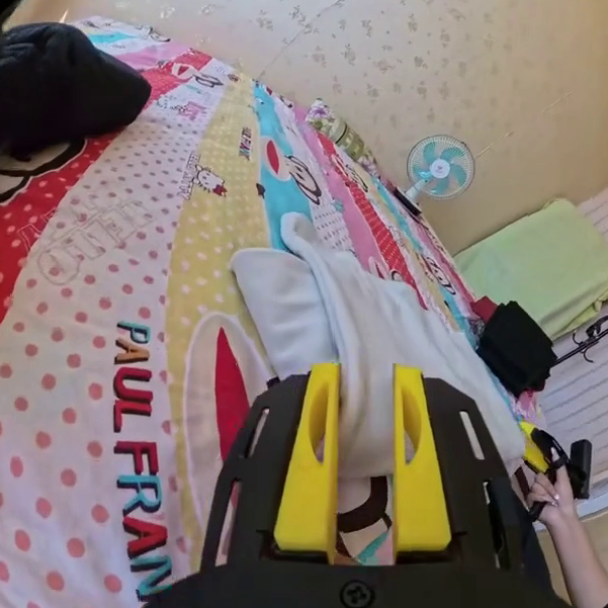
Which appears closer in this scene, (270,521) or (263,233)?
(270,521)

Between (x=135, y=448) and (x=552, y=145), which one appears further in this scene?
(x=552, y=145)

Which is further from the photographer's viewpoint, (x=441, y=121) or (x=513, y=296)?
(x=513, y=296)

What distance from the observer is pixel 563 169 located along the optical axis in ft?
5.551

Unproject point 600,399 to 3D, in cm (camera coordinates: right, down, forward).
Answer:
(255.0, 67.6, 147.9)

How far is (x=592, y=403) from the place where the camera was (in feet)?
5.027

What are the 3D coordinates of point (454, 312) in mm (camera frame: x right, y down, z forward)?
(498, 11, 870)

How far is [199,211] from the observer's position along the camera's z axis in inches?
12.38

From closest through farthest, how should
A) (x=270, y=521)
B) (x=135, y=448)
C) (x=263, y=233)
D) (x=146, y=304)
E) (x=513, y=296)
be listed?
(x=270, y=521), (x=135, y=448), (x=146, y=304), (x=263, y=233), (x=513, y=296)

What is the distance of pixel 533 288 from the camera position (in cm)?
188.5

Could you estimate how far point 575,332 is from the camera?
173.0 cm

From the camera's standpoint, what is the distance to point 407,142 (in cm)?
159.0

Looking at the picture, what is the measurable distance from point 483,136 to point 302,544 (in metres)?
2.270

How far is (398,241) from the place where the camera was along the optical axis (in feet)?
2.761

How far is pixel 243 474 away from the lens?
0.072 metres

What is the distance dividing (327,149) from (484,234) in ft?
6.397

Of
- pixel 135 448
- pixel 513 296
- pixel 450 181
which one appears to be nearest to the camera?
pixel 135 448

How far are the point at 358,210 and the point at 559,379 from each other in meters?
2.591

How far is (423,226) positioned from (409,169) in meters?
0.358

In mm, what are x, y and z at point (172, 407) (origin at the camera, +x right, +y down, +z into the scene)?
(-84, 59, 163)

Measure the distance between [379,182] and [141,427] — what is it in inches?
63.24

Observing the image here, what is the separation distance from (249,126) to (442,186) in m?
1.306

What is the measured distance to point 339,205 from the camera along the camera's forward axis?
712 mm
